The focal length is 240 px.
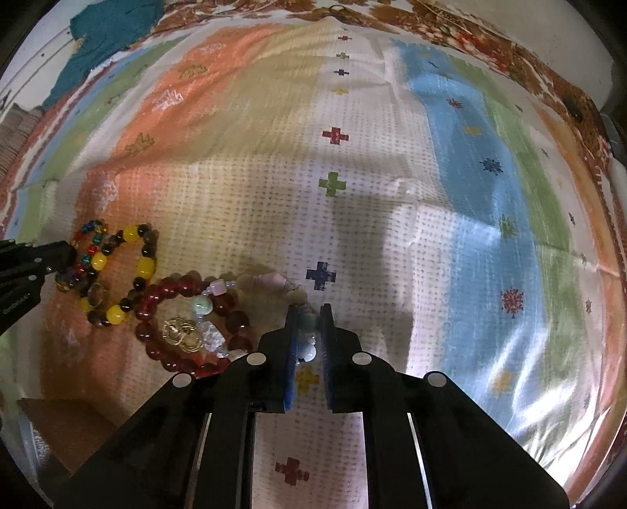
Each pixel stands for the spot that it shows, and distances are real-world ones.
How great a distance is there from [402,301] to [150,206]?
0.582ft

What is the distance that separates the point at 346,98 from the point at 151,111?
207mm

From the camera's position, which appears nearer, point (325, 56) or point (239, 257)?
point (239, 257)

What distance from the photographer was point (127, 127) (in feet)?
0.580

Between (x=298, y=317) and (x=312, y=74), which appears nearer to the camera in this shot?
(x=298, y=317)

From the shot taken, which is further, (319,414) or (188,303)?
(188,303)

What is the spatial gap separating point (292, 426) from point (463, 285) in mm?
129

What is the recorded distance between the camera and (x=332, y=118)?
17.2 cm

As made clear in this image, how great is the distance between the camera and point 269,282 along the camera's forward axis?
13.0cm

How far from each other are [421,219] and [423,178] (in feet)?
0.133

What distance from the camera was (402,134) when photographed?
0.556 feet

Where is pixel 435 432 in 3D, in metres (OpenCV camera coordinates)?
(0.034, 0.048, 0.046)

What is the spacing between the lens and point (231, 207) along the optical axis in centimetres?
14.2

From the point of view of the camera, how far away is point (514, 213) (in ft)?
0.484

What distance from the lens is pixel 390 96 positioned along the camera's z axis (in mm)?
190

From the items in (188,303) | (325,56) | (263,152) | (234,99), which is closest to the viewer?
(188,303)

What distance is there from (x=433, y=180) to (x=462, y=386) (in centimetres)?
14.2

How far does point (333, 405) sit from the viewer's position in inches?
2.59

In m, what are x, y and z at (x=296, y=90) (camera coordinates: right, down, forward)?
(-0.015, -0.154, 0.186)

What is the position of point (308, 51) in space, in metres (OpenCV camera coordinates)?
(-0.006, -0.259, 0.222)

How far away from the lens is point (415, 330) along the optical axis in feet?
0.391

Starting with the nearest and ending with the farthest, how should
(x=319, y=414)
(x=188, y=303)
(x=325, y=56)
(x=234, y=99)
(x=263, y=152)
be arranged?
(x=319, y=414), (x=188, y=303), (x=263, y=152), (x=234, y=99), (x=325, y=56)

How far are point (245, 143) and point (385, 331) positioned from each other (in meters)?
0.153
